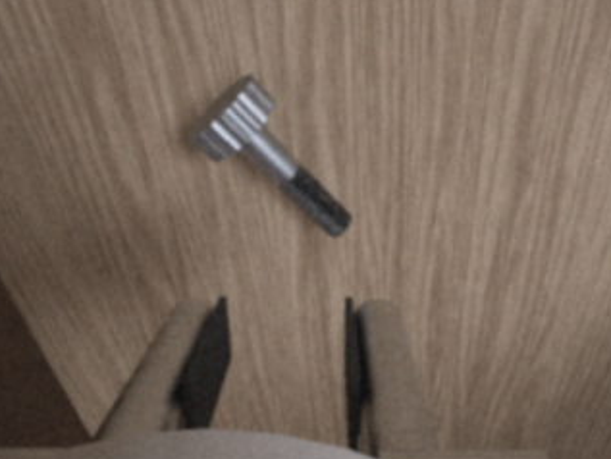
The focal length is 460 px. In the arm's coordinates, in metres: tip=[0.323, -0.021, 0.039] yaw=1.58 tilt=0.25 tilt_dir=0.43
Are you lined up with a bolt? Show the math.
Bolt: pixel (265, 151)
Going straight down, the gripper lands at: (280, 126)
Offset right in the image ≈ -0.007 m
Offset up in the image ≈ 0.000 m
Image right, in the arm's axes = (cos(yaw), sin(yaw)) = (cos(1.58), sin(1.58)) = (-0.009, 1.000)
Image up, in the arm's axes = (-sin(yaw), cos(yaw)) = (-1.000, -0.009)
Move = offset right * image right + offset up * image up = -0.007 * (-0.009, 1.000) + 0.000 * (-1.000, -0.009) = (0.000, -0.007) m
Target = tip + move = (0.323, -0.021) + (0.000, -0.007) = (0.323, -0.028) m
Distance to move = sqrt(0.000^2 + (-0.007)^2) = 0.007 m
Lined up (within 0.02 m)? 0.007 < 0.02, so yes
